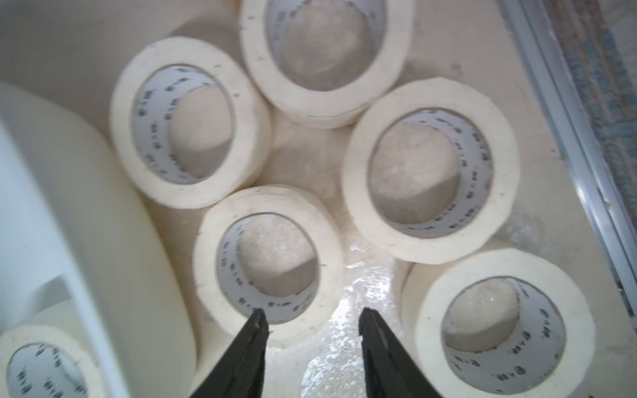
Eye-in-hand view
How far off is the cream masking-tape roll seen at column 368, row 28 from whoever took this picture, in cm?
18.1
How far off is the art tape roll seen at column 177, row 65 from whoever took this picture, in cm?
16.2
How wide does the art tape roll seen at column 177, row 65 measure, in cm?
11.7
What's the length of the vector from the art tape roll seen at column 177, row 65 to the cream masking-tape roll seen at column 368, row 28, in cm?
14.9
